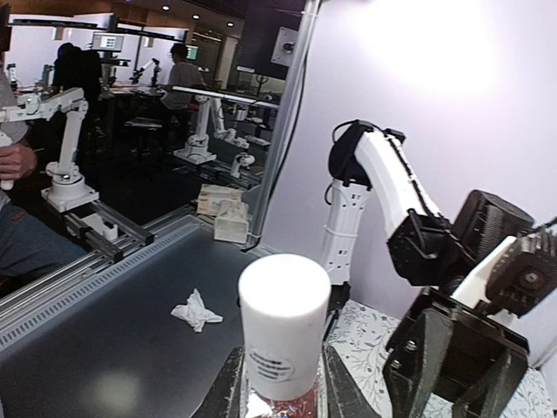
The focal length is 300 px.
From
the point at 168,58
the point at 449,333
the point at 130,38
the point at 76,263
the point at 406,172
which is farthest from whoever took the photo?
the point at 168,58

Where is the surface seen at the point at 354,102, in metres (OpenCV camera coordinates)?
(0.176, -0.245, 0.650)

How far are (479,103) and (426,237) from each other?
464mm

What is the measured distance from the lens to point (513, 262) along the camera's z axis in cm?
12.4

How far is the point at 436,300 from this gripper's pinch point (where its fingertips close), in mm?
137

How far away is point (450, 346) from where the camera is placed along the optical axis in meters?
0.16

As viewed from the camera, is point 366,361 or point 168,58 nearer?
point 366,361

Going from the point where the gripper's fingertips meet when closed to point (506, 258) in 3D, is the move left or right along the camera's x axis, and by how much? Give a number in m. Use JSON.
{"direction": "right", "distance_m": 0.129}

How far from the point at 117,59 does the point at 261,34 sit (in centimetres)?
274.1

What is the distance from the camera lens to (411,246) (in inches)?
11.36

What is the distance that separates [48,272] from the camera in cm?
58.6

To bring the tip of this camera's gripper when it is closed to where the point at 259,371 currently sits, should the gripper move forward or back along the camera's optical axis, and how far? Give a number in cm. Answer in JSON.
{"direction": "back", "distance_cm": 3.5}

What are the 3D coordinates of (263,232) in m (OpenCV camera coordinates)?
(-0.047, 0.075, 0.864)

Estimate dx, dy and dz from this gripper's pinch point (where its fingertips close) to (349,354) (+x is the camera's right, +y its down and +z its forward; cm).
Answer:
(14.9, 26.4, 47.9)

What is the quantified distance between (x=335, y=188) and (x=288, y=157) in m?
0.27

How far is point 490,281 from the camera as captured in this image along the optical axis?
0.14 meters

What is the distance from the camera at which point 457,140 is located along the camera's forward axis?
0.58 metres

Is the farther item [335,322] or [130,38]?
[130,38]

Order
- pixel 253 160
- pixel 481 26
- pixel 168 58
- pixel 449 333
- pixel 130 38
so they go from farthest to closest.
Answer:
pixel 168 58, pixel 130 38, pixel 253 160, pixel 481 26, pixel 449 333

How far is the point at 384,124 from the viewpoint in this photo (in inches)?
25.14

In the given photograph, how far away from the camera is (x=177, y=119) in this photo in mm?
3266

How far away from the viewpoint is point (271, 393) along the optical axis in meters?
0.07

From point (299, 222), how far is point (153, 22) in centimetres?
416.3

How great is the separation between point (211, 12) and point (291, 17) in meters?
3.52

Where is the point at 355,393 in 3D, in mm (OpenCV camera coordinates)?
(19, 47, 63)

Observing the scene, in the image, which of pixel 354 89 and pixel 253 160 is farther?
pixel 253 160

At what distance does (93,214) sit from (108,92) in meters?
2.61
